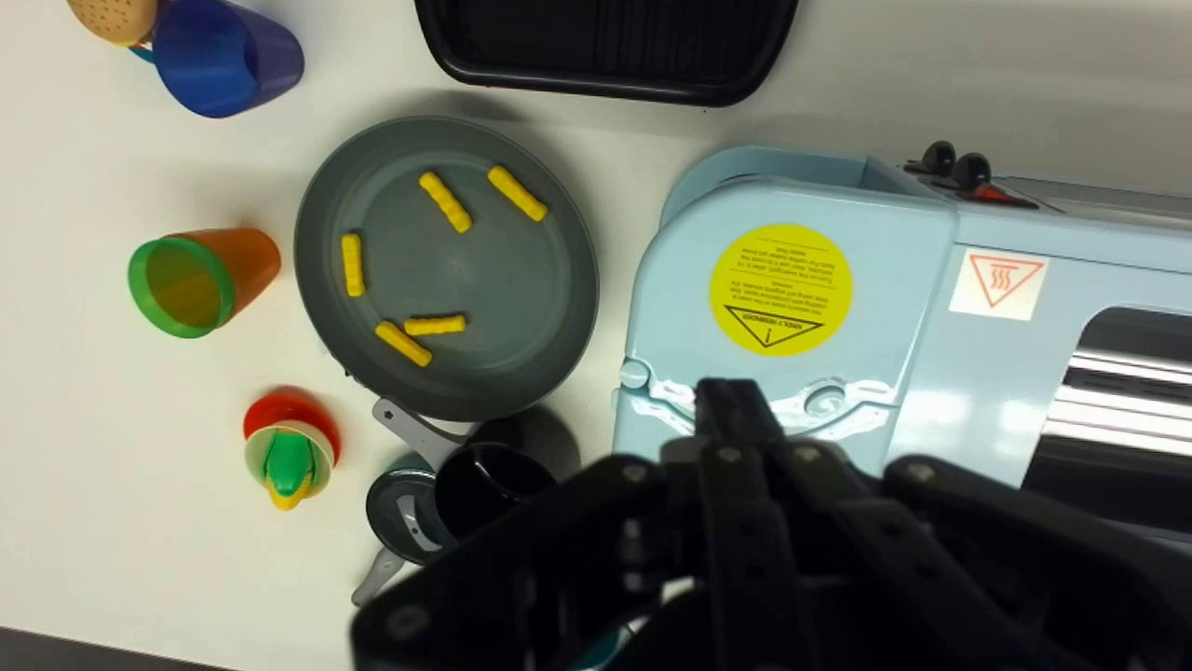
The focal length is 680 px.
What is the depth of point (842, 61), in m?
0.465
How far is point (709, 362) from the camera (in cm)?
34.2
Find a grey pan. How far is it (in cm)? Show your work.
Position in the image: (447, 271)
Edges: (296, 269), (597, 269)
Apparent size = 597 - 296 = 301 px
Real size ≈ 25.5 cm
Distance from the camera = focal length · real size / apparent size = 680 · 25.5 / 301 = 57.6 cm
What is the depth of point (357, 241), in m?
0.571
